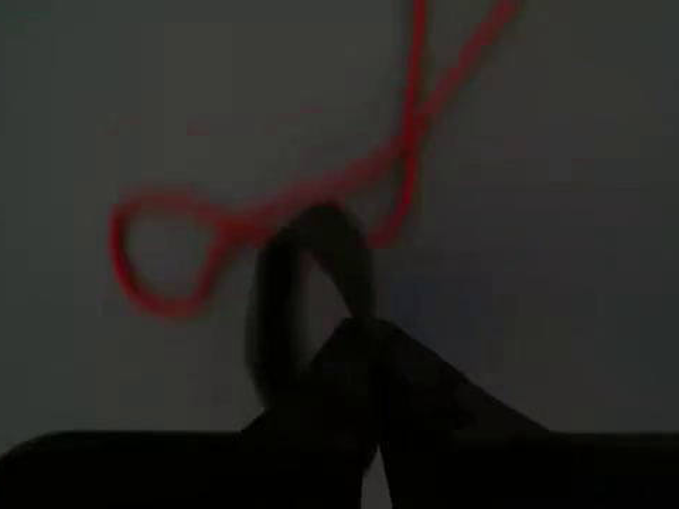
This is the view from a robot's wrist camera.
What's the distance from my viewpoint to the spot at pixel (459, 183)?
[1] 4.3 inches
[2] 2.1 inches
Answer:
1
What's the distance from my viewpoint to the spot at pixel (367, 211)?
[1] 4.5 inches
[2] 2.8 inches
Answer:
1
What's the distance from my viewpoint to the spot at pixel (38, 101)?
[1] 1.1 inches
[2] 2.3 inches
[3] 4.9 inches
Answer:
3
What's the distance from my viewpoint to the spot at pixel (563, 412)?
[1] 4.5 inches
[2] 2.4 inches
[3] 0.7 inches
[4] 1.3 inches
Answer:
1
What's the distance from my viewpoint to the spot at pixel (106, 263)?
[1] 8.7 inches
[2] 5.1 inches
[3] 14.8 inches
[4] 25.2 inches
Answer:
2
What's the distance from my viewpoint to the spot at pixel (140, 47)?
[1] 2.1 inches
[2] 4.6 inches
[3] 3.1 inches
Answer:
2
